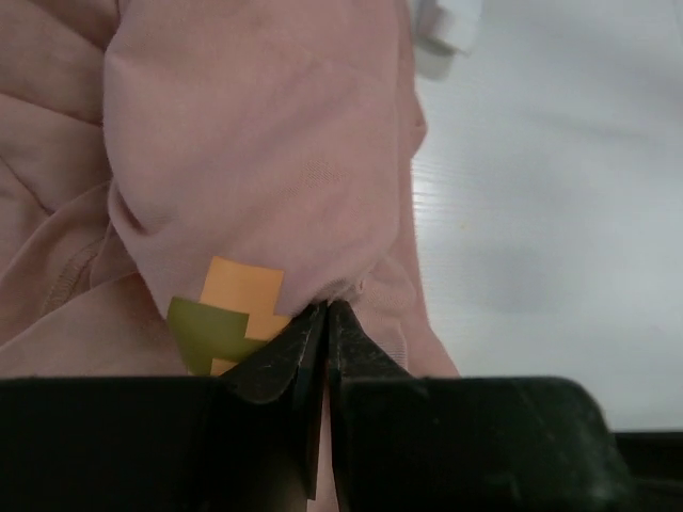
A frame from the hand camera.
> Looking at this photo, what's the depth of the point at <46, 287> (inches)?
Roughly 6.4 in.
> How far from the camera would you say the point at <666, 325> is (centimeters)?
Roughly 29.7 cm.
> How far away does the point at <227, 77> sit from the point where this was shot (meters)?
Roughly 0.143 m.
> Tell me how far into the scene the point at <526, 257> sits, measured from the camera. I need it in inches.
Roughly 10.2 in.
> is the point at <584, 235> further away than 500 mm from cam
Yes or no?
No.
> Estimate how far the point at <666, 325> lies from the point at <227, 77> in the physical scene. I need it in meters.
Roughly 0.332 m.
